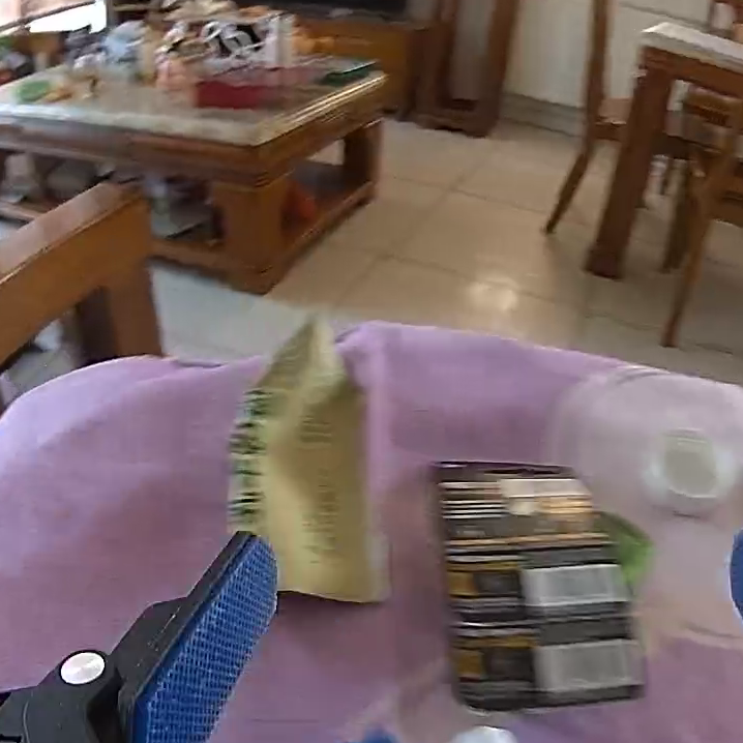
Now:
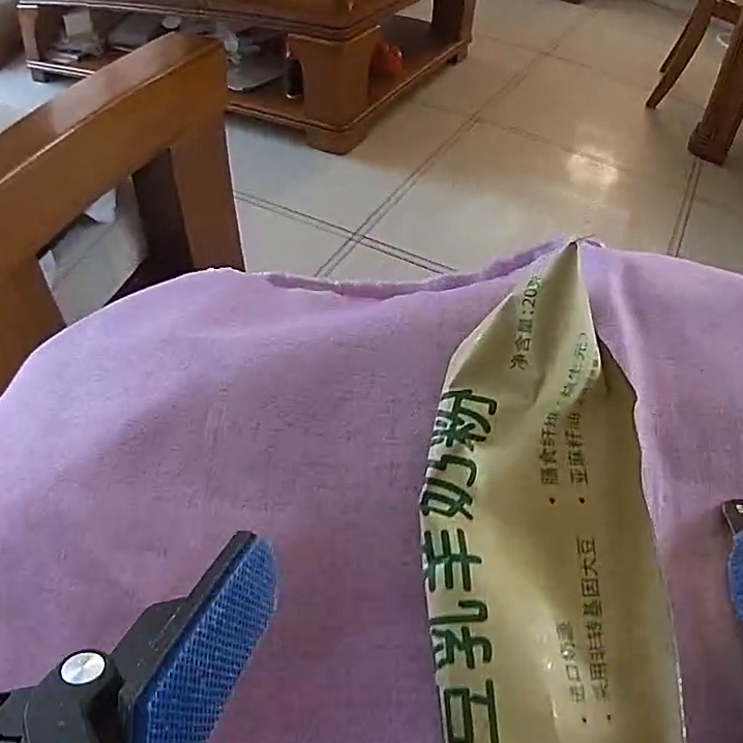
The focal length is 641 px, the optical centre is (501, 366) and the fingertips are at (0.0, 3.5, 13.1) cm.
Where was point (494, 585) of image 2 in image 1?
[269, 497]
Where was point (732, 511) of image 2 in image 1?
[442, 468]
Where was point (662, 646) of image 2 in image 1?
[372, 533]
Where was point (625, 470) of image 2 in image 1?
[355, 437]
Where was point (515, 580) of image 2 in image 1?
[281, 493]
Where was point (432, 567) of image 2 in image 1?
[236, 496]
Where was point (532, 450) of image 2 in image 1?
[293, 423]
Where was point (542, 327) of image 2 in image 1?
[301, 353]
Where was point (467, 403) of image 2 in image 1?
[256, 396]
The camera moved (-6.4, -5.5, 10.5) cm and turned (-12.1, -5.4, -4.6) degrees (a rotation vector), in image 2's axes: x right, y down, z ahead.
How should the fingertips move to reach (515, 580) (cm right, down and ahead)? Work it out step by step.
Same point in image 1: (281, 493)
Lens distortion: small
Without the rotation = (281, 493) rotated by (12.1, 5.4, 4.6) degrees = (346, 340)
Shift in y = 340 - 580 = -240 px
Pixels from centre = 340 - 366 = -26 px
Depth = (focal length * move down - pixels from centre * move ahead) / shift = (641 * (-5.5) - (-26) * 10.5) / (-240) = (-3525.5 - (-273)) / (-240) = -3252.5 / (-240) = 13.6 cm
Right of the camera ≈ 0.3 cm
Down from the camera ≈ 4.7 cm
From the fingertips = (right, down, depth) - fingertips = (0.3, 4.7, 13.6) - (0.0, 3.5, 13.1) = (0.3, 1.2, 0.5) cm
Between the fingers? maybe
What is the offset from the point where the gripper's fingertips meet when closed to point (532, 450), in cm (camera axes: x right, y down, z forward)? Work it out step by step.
Same point in image 1: (293, 423)
Lens distortion: small
Without the rotation = (293, 423) rotated by (12.1, 5.4, 4.6) degrees = (359, 273)
Shift in y = 273 - 450 = -177 px
Pixels from centre = 273 - 366 = -93 px
Depth = (focal length * move down - pixels from centre * move ahead) / shift = (641 * (-5.5) - (-93) * 10.5) / (-177) = (-3525.5 - (-976.5)) / (-177) = -2549 / (-177) = 14.4 cm
Right of the camera = (x - centre x) * depth / focal length = (532 - 501) * 14.4 / 641 = 0.7 cm
Down from the camera = (y - centre y) * depth / focal length = (450 - 366) * 14.4 / 641 = 1.9 cm
From the fingertips = (right, down, depth) - fingertips = (0.7, 1.9, 14.4) - (0.0, 3.5, 13.1) = (0.7, -1.6, 1.3) cm
Between the fingers? no
